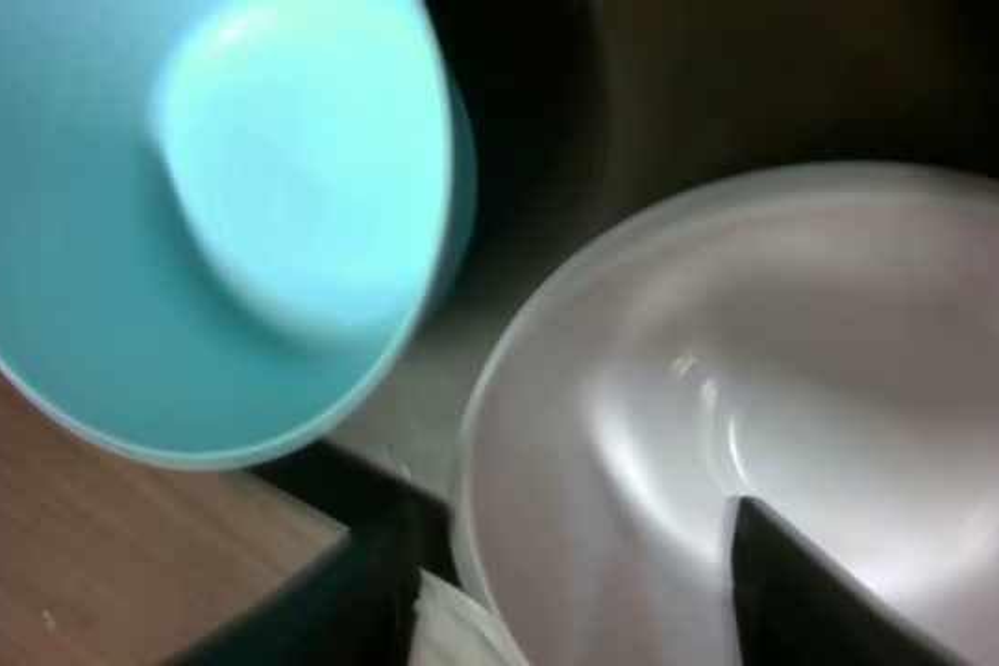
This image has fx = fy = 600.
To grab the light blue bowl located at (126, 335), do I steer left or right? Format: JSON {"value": "left"}
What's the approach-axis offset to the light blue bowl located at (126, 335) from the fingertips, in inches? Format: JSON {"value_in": 2.4}
